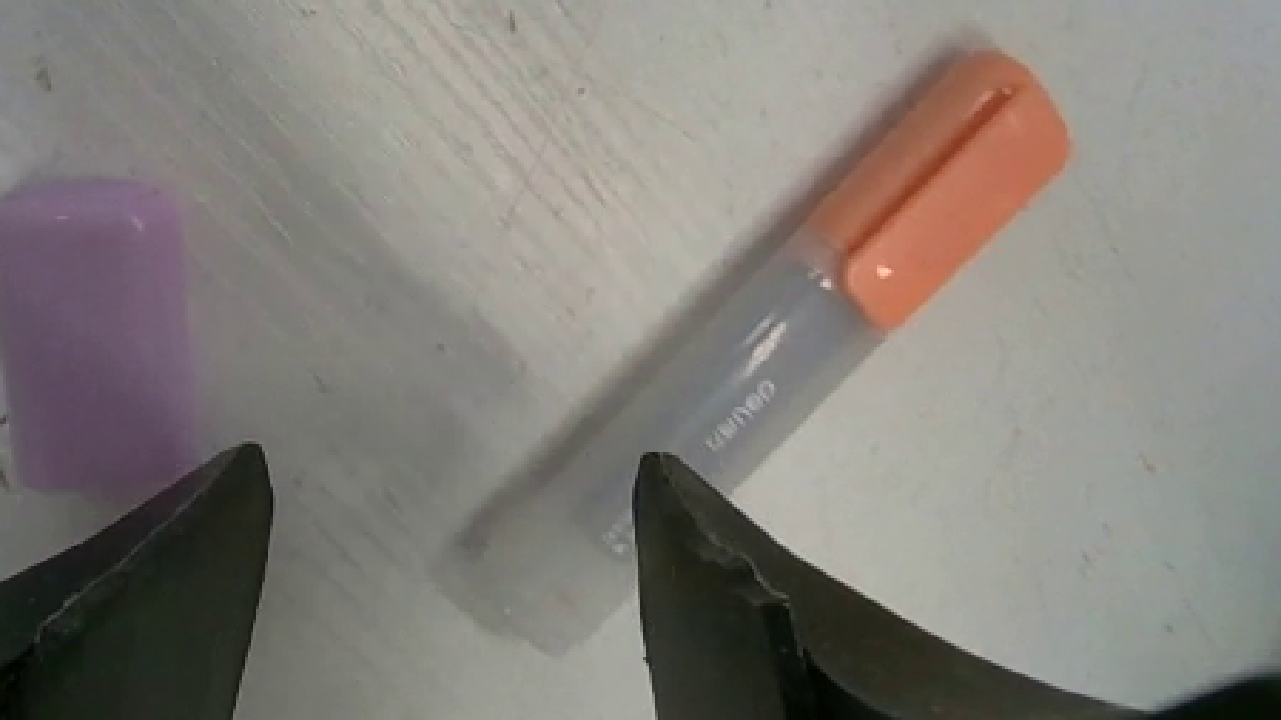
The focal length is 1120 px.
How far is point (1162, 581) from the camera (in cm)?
22.5
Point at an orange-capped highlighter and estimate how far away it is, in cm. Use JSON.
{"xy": [972, 152], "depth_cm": 16.5}
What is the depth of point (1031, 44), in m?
0.180
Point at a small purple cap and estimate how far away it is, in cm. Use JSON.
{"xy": [86, 254], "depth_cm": 15.2}
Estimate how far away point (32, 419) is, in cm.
15.7
